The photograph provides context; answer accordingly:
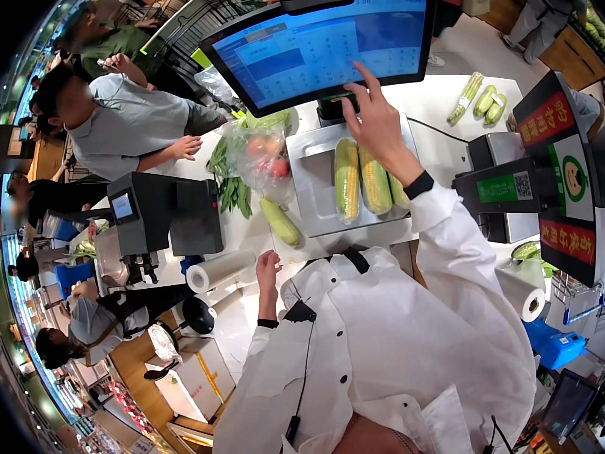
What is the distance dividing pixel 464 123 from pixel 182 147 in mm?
1126

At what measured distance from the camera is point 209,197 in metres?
0.81

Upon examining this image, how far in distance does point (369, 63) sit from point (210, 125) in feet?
3.30

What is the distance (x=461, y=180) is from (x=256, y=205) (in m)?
0.71

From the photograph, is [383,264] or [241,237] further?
[241,237]

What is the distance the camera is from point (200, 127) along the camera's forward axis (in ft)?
3.46

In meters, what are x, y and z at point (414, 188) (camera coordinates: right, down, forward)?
(0.190, -0.067, 0.359)

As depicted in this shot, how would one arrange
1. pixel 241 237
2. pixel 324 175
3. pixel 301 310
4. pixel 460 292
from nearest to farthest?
pixel 460 292
pixel 301 310
pixel 324 175
pixel 241 237

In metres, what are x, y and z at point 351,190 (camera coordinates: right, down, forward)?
(0.120, -0.092, 0.564)

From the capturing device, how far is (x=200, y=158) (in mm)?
868

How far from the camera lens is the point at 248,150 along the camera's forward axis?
28.61 inches

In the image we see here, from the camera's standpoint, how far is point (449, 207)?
1.067 ft

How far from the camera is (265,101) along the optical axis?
427 millimetres

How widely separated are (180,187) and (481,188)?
2.837 ft

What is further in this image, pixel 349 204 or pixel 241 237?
pixel 241 237

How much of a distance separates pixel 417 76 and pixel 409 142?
0.21 metres

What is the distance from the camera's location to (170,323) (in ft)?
5.80

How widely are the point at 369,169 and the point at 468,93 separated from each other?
1.927 feet

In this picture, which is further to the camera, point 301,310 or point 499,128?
point 499,128

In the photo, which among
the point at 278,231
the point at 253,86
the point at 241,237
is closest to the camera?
the point at 253,86

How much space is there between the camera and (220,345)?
70.85 inches

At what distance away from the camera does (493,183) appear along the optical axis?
1.426 feet

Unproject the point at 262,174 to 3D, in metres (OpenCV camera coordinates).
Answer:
(-0.127, -0.164, 0.712)
